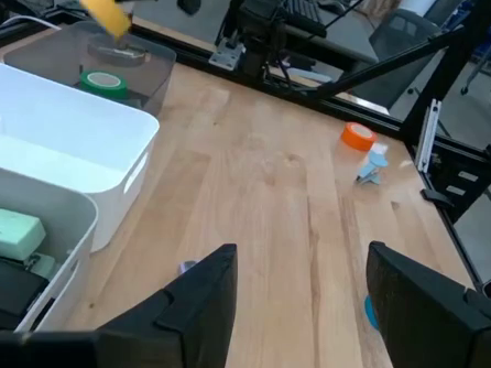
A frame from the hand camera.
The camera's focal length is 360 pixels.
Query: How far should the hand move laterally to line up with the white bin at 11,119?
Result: In the left-right direction, the white bin at 11,119 is displaced from the claw by 278 mm to the left.
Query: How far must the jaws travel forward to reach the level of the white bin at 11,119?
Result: In the gripper's forward direction, the gap from the tips to the white bin at 11,119 measures 275 mm.
